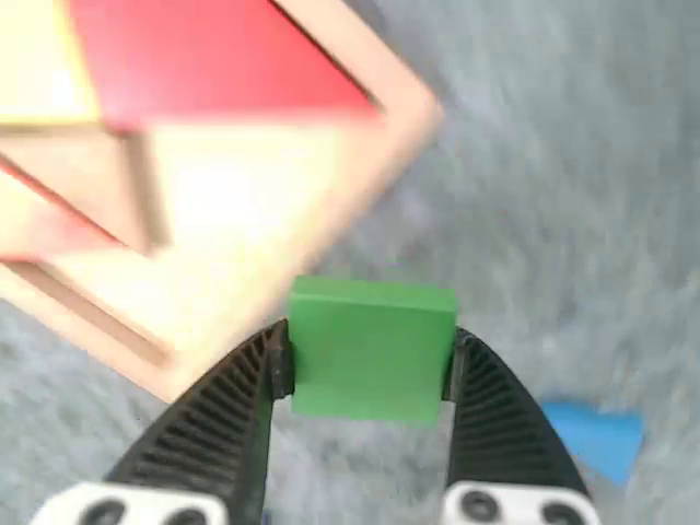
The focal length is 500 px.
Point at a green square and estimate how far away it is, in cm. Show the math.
Location: (372, 327)
Edge pixels: (293, 345), (451, 357)
Size in pixels = sqrt((451 - 293)**2 + (357 - 345)**2) = 158 px
True size ~ 3.8 cm
Distance from the camera = focal length * true size / size in pixels = 500 * 3.8 / 158 = 12.0 cm
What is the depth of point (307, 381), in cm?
12.3
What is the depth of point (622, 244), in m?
0.149
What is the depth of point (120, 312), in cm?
15.7
